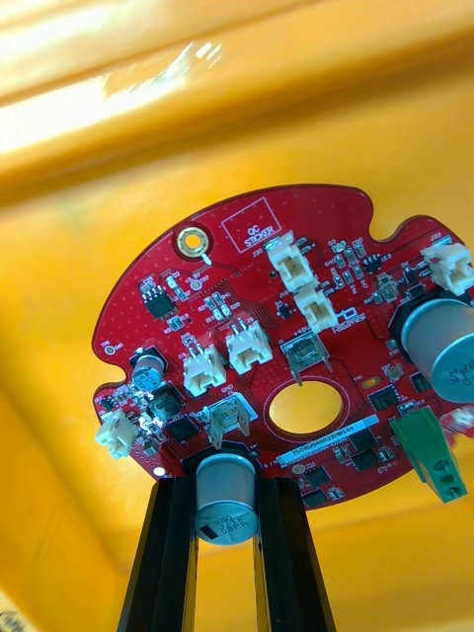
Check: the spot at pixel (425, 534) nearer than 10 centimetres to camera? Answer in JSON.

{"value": false}

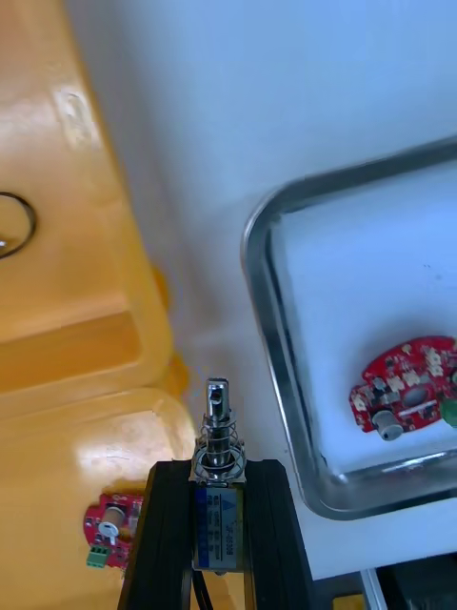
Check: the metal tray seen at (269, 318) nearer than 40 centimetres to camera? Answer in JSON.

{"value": true}

